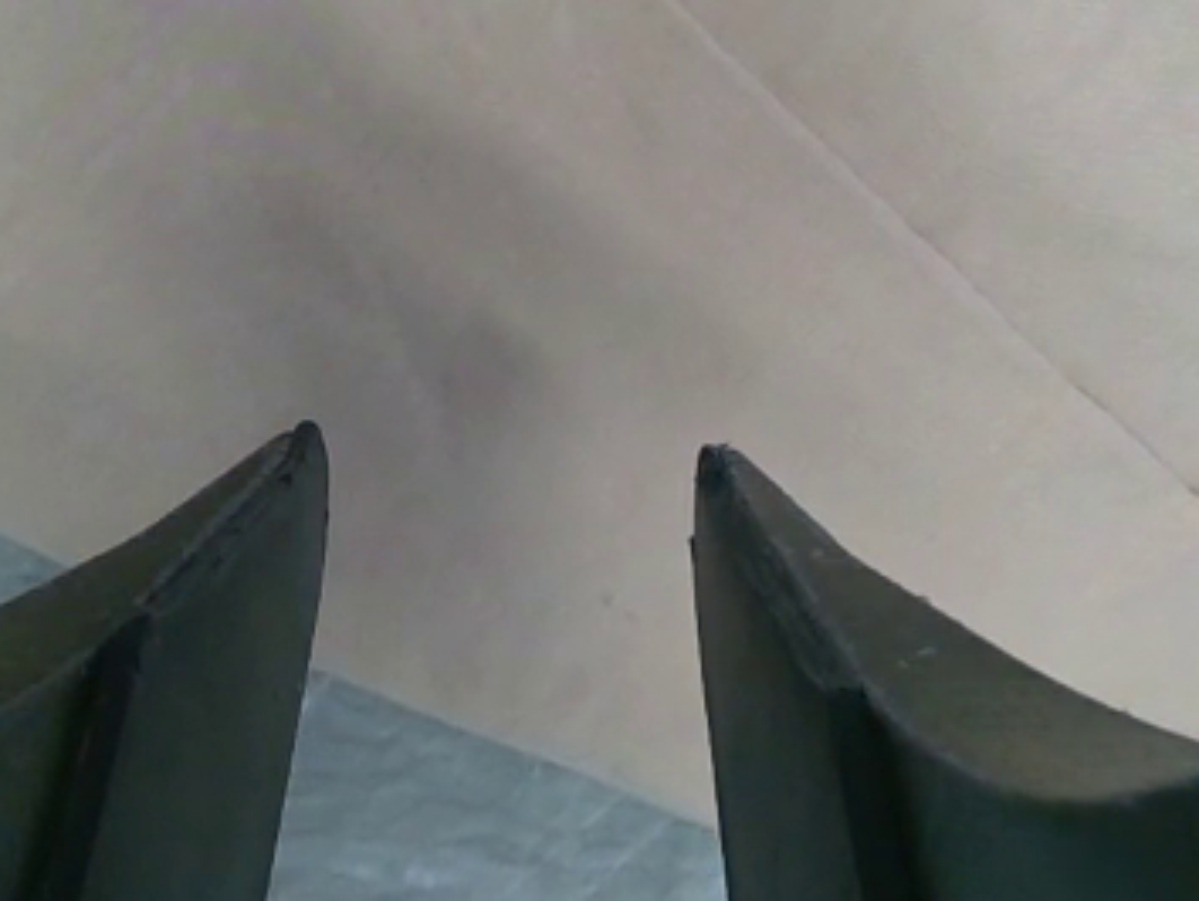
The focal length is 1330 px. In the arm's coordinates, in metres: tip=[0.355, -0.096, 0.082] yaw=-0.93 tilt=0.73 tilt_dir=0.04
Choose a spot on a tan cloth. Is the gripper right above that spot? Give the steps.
Tan cloth: pixel (960, 1)
Spot straight below the gripper: (326, 307)
Gap right in the picture ≈ 0.119 m
Gap up in the picture ≈ 0.045 m
Picture right, in the arm's axes = (cos(yaw), sin(yaw)) = (cos(-0.93), sin(-0.93)) = (0.598, -0.802)
Picture up, in the arm's axes = (-sin(yaw), cos(yaw)) = (0.802, 0.598)
Move = gap right * picture right + gap up * picture up = 0.119 * (0.598, -0.802) + 0.045 * (0.802, 0.598) = (0.107, -0.069) m
Goal = tip + move = (0.355, -0.096) + (0.107, -0.069) = (0.462, -0.165) m
Length of the move = sqrt(0.107^2 + (-0.069)^2) = 0.127 m
Lined up (within 0.02 m)? 0.127 >= 0.02, so no
